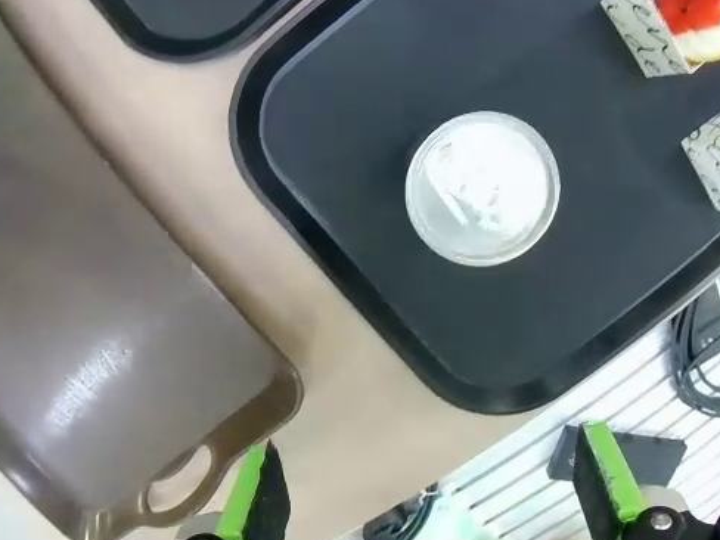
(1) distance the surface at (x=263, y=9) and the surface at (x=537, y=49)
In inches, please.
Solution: 6.0 inches
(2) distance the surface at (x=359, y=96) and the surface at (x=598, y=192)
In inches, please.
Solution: 5.8 inches
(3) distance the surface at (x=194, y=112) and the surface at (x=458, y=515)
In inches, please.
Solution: 18.4 inches
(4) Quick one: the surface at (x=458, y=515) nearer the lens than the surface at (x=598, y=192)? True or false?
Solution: false
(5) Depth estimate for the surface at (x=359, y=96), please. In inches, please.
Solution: 11.1 inches
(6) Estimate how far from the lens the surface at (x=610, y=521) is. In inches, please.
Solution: 3.7 inches
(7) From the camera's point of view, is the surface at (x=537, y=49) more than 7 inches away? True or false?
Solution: true
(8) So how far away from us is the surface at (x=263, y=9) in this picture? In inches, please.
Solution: 10.6 inches
